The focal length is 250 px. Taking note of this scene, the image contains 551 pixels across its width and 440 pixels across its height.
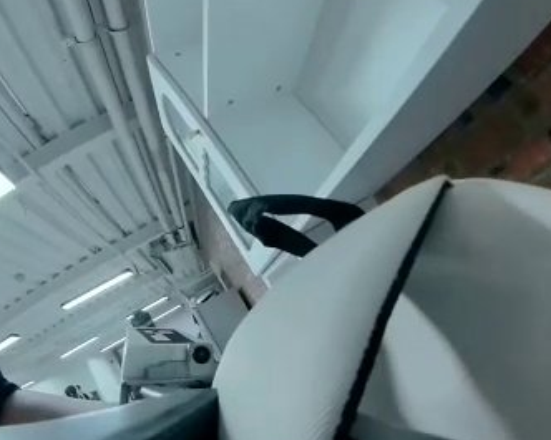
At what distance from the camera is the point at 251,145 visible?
0.53 m

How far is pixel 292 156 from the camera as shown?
1.765 ft

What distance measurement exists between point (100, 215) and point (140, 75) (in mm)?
1915

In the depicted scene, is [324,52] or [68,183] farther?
[68,183]

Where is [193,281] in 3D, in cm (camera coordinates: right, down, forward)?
(-115.2, 85.0, 333.6)

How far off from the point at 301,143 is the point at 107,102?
1.29m

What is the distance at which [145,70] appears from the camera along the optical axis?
1241 millimetres

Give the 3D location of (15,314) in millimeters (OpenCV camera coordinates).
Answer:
(-3693, 1198, 2286)

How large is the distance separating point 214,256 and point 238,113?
288.2 cm

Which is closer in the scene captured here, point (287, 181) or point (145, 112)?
point (287, 181)

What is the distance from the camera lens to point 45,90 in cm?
116.8

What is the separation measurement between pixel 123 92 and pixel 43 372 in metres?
4.77

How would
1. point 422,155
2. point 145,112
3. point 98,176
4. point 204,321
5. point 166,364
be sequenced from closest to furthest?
point 166,364 < point 422,155 < point 145,112 < point 98,176 < point 204,321

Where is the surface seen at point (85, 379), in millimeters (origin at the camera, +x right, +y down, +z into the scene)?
(-3215, 2640, 2980)

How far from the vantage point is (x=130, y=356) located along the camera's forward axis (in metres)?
0.17

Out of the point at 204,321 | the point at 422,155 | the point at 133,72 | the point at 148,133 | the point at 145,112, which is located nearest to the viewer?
the point at 422,155

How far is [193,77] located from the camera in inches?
23.46

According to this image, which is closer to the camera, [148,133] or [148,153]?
[148,133]

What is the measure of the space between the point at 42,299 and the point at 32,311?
30.3 centimetres

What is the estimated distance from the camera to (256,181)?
49.2 centimetres

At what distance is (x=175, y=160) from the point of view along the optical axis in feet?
6.50

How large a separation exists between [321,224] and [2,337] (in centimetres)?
491.2

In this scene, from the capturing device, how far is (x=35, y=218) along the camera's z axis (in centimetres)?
183.5
